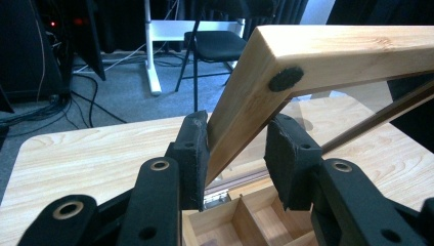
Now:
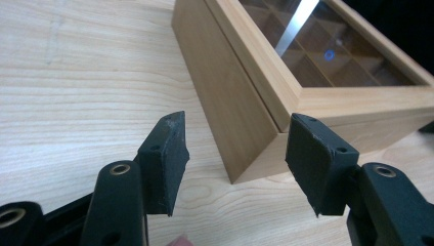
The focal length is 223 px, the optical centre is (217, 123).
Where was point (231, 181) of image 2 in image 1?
out of view
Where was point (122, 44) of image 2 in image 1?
out of view
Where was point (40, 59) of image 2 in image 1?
out of view
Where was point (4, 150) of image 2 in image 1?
out of view
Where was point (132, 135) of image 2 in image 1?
out of view
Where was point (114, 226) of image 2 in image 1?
on the gripper
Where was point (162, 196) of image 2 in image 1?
on the gripper
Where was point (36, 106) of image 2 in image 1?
out of view
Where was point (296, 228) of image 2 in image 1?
out of view
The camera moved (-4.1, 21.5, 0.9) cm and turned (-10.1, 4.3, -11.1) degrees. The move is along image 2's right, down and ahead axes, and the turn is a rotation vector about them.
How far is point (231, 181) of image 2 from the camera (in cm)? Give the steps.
Same point in image 1: out of view, so can't triangulate
Depth ≈ 18.1 cm
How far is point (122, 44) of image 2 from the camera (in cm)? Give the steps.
Same point in image 1: out of view, so can't triangulate
Depth ≈ 24.2 cm
